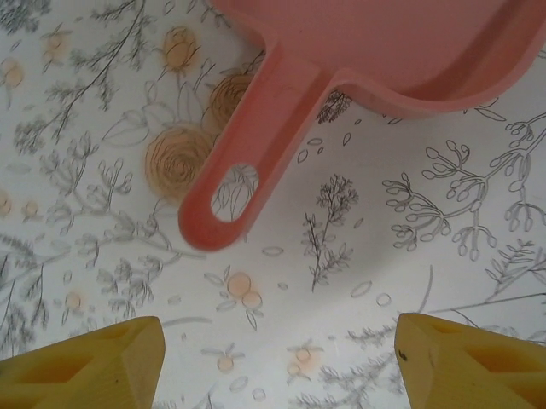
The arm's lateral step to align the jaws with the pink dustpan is 5.8 cm to the right.
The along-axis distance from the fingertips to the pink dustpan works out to 8.7 cm.
